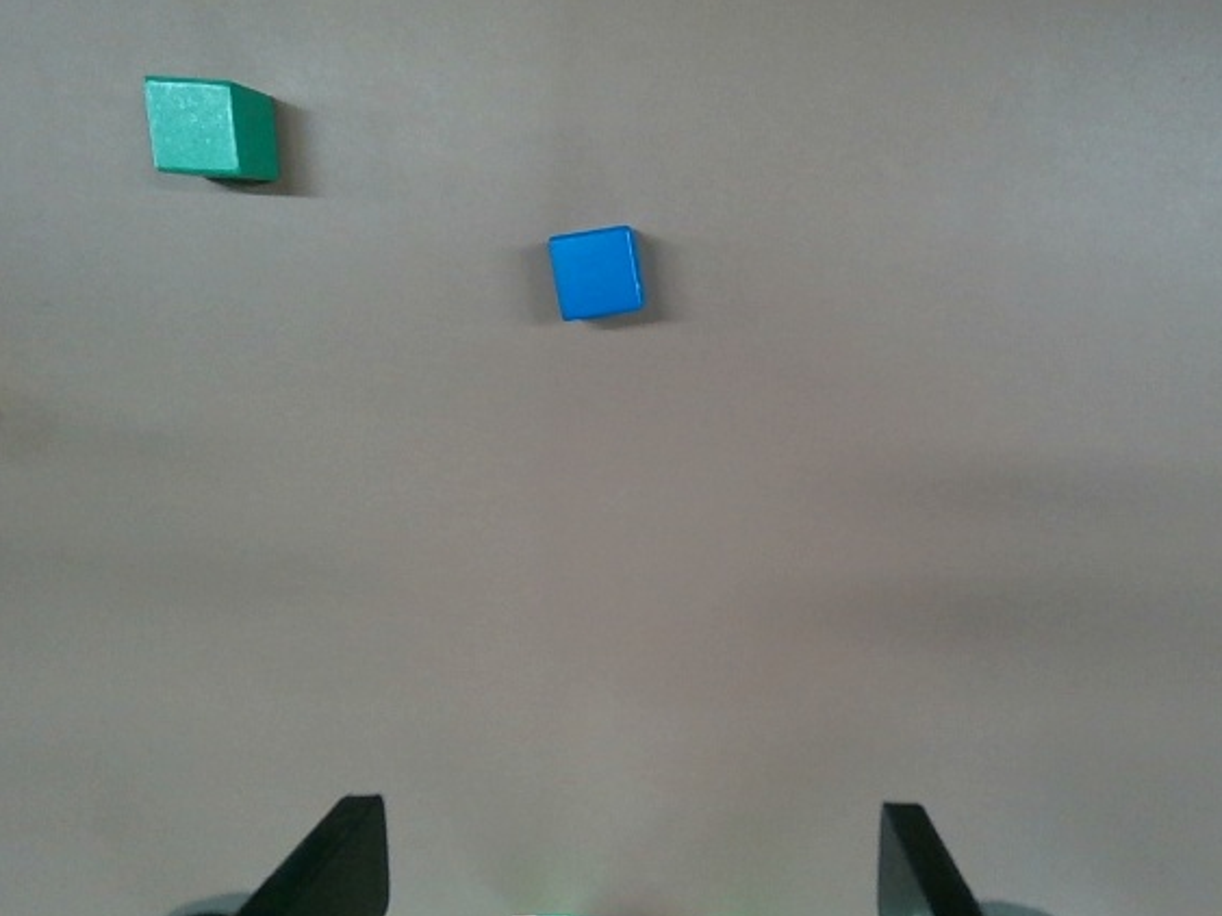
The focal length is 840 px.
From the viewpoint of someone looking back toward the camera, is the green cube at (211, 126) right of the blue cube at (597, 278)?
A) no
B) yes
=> B
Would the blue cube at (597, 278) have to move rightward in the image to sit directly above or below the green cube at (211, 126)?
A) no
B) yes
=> A
